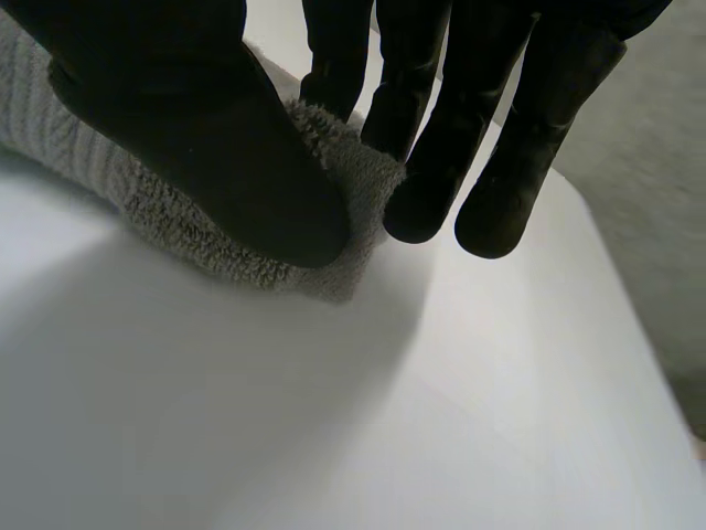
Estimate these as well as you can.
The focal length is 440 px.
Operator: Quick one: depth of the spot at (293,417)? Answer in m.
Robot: Around 0.122 m.
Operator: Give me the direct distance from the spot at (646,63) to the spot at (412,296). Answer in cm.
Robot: Around 55.1 cm.
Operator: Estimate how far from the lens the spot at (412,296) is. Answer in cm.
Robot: Around 19.0 cm.
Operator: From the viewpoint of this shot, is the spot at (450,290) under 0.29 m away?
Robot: Yes.
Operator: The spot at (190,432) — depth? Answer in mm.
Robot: Around 105 mm.
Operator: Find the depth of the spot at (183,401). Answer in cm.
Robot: Around 10.8 cm.
